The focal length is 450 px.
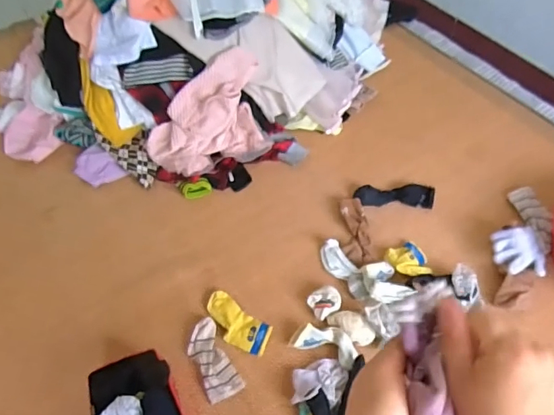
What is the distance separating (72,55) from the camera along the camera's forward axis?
1.14 meters

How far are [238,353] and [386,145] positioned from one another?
61.7 cm

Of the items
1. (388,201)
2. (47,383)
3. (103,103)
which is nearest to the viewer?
(47,383)

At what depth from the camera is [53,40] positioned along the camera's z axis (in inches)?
44.96

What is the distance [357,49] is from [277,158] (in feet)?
1.37

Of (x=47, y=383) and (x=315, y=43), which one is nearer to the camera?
(x=47, y=383)

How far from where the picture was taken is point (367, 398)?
309mm

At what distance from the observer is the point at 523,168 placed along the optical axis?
1074mm

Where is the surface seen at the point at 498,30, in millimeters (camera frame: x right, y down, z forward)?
(876, -699, 1791)

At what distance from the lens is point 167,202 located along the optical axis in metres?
1.07

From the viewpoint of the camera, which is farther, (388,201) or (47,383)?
(388,201)

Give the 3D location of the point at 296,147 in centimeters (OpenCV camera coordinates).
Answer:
(4.8, -14.8, 112.7)

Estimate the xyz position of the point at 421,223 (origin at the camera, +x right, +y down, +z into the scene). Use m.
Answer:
(0.318, 0.036, 1.002)

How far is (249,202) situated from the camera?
1080 mm

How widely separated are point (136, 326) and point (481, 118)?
950 millimetres

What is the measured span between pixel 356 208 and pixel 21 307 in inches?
29.47

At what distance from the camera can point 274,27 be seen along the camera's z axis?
1.12 meters

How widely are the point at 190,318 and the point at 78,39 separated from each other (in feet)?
2.44

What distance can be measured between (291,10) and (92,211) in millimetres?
705

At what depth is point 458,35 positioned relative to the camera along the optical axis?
6.332 feet

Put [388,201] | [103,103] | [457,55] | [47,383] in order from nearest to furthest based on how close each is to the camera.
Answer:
[47,383]
[388,201]
[103,103]
[457,55]

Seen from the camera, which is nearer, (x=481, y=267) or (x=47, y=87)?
(x=481, y=267)

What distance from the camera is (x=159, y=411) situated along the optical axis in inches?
29.51
